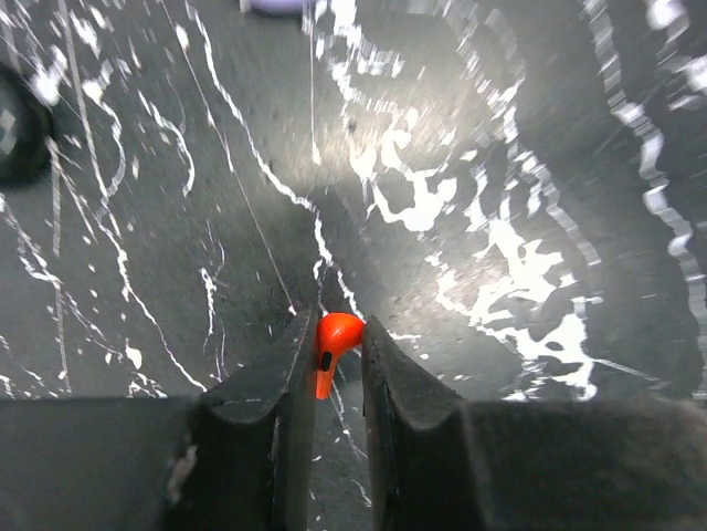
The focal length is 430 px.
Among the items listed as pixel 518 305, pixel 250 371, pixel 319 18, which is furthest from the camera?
pixel 518 305

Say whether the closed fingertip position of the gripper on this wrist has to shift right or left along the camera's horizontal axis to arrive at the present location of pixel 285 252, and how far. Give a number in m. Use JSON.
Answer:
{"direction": "left", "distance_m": 0.022}

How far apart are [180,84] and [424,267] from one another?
0.389 ft

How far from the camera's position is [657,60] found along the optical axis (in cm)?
16.6

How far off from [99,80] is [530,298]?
0.627 feet

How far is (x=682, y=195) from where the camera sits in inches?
6.91

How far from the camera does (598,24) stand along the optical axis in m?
0.16

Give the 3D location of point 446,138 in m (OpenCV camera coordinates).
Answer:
(0.040, -0.051, 0.169)

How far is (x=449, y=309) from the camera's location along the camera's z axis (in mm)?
181

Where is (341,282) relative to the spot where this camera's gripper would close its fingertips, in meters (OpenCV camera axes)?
(0.000, -0.013, 0.029)

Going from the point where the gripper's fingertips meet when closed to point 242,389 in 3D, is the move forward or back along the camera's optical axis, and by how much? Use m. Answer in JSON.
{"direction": "back", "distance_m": 0.066}

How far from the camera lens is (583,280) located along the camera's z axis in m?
0.18

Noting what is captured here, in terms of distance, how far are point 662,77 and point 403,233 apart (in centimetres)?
11.8

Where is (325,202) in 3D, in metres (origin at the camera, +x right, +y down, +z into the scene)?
(-0.008, -0.026, 0.172)

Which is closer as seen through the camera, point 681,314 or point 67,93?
point 67,93

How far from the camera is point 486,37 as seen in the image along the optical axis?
16.4cm

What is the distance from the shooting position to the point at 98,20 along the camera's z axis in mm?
159

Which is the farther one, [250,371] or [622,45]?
[622,45]

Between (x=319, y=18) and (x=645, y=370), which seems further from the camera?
(x=645, y=370)

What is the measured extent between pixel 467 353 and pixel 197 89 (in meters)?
0.15

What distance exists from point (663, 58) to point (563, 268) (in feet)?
0.29

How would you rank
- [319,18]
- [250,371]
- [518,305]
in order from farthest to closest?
[518,305]
[319,18]
[250,371]

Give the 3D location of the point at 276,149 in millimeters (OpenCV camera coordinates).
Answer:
(-27, -46, 169)

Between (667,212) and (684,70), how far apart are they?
55mm

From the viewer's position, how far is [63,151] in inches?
6.56

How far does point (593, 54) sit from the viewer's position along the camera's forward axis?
16.5 centimetres

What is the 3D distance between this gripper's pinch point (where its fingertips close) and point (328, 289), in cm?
3.1
